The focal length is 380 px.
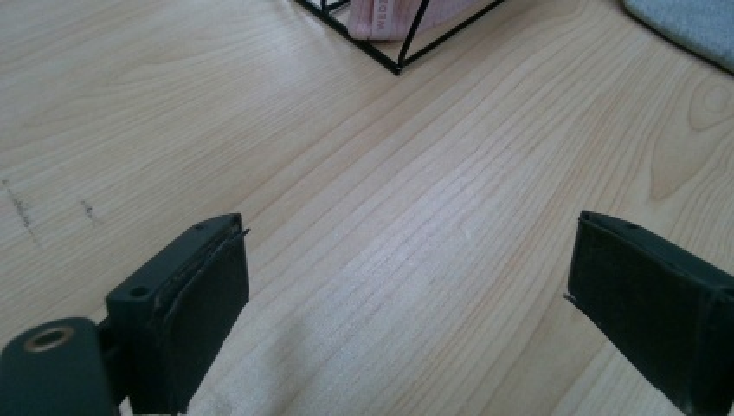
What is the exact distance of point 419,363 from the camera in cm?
13.5

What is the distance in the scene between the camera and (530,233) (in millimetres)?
161

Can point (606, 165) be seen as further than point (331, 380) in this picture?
Yes

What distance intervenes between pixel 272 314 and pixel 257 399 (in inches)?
1.14

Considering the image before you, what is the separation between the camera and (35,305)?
0.14 metres

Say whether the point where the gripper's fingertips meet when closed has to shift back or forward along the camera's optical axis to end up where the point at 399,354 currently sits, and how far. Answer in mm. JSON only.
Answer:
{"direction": "forward", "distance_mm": 23}

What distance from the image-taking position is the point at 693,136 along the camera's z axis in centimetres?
19.1

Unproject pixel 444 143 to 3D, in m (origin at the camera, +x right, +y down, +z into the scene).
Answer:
(0.037, -0.032, 0.183)

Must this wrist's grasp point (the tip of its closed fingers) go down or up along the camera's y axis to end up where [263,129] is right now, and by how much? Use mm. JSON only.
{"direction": "up", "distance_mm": 46}

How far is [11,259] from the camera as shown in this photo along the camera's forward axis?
0.483 feet

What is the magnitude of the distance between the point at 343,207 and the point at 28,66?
185 mm

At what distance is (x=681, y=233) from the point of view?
0.16 meters

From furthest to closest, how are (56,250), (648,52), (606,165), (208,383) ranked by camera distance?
(648,52) > (606,165) > (56,250) > (208,383)

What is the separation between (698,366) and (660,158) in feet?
0.52

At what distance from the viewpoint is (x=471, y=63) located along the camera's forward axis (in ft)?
0.69

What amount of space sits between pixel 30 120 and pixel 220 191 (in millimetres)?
104

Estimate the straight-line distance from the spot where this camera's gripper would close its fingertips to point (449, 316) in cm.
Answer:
5.0

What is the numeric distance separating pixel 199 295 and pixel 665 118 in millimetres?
234

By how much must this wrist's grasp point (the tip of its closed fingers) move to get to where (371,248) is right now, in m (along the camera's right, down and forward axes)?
(-0.008, 0.009, 0.042)

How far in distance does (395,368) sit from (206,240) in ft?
0.29

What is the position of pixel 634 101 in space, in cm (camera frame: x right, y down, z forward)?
(14.4, -5.7, 20.1)

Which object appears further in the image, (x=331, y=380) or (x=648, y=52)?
(x=648, y=52)

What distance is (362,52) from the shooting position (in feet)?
0.69

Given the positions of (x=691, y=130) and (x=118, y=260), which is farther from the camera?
(x=691, y=130)

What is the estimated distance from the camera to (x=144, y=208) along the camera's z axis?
16.0cm

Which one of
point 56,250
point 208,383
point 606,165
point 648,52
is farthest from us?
point 648,52

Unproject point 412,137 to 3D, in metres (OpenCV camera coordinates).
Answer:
(0.022, -0.034, 0.184)
